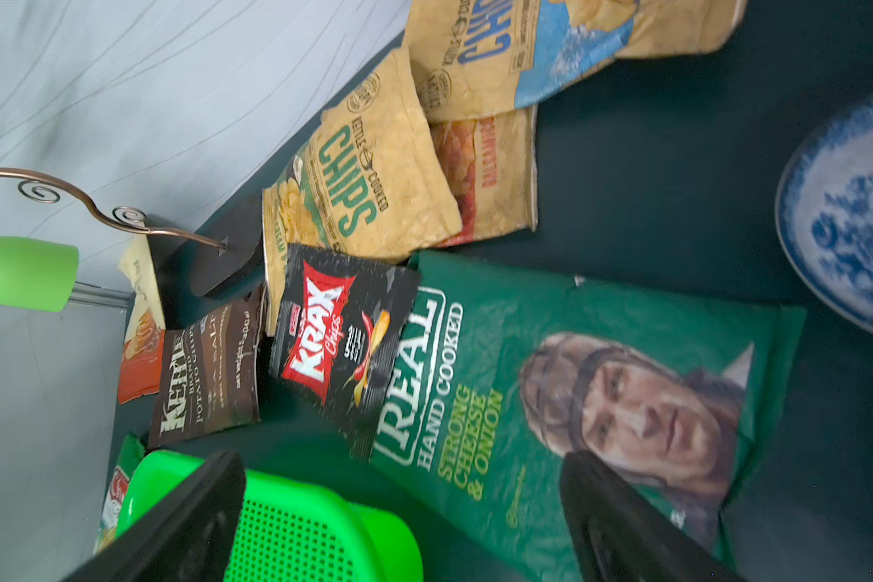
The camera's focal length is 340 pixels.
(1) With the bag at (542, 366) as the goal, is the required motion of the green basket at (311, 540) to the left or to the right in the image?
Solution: Right.
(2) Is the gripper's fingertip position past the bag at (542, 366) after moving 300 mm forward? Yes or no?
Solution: Yes.
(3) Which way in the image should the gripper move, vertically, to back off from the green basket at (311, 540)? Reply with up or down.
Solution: Up.
